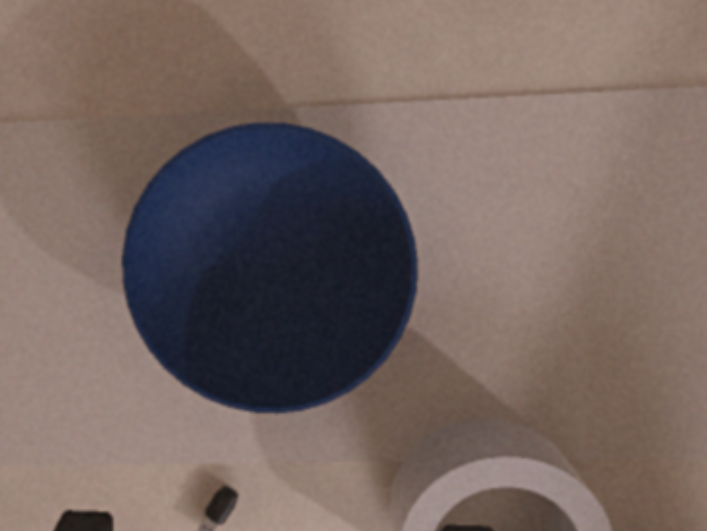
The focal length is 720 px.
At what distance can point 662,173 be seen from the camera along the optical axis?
1.304 feet

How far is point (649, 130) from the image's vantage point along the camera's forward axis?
393 millimetres

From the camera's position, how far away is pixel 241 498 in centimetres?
42.5

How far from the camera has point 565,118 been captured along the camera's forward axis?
39.0 centimetres

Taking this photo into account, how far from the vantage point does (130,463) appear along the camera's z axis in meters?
0.416

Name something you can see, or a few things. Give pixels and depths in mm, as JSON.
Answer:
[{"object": "bowl", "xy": [269, 267], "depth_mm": 393}, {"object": "plug", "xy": [218, 510], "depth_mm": 413}]

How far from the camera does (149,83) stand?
376 millimetres

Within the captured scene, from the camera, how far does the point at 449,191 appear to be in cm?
39.4

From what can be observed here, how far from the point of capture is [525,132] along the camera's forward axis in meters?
0.390

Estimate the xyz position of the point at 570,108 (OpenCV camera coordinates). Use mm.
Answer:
(112, -82, 389)
